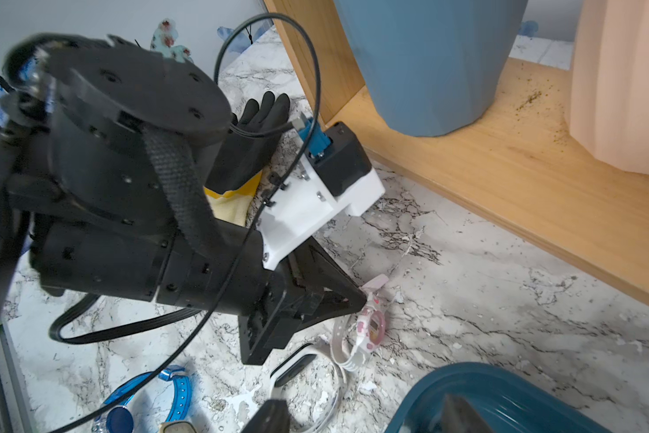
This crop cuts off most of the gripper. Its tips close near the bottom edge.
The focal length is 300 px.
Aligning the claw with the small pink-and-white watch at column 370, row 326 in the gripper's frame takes 0.5 inches right and 3.0 inches down.
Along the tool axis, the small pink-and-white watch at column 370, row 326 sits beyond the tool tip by 5.1 inches.
